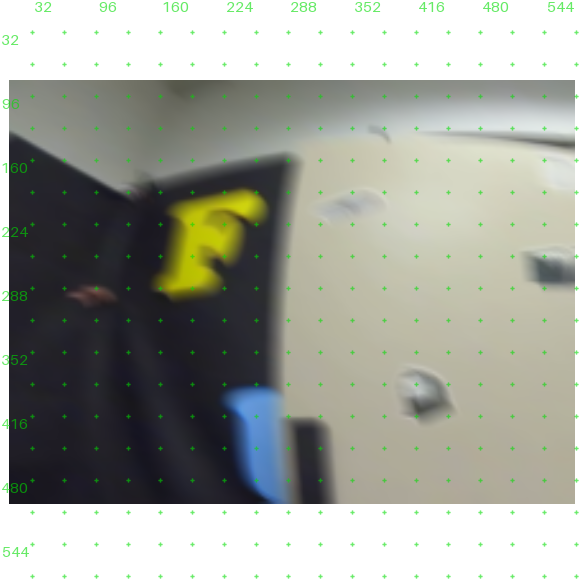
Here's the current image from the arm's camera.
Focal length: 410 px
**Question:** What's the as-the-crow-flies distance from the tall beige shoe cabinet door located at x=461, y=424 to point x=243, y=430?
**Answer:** roughly 67.6 cm

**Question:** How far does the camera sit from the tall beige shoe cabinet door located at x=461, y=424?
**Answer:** 31.8 cm from the camera.

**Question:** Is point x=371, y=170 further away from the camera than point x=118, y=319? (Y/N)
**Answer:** N

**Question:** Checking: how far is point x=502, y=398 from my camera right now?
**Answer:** It's about 31.5 cm away.

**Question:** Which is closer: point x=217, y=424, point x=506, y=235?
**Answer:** That's point x=506, y=235.

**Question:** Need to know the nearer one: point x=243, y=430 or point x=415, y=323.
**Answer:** Pretty sure it's point x=415, y=323.

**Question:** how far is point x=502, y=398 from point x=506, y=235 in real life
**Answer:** The distance is about 18.6 cm.

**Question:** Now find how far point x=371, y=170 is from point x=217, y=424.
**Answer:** roughly 75.3 cm

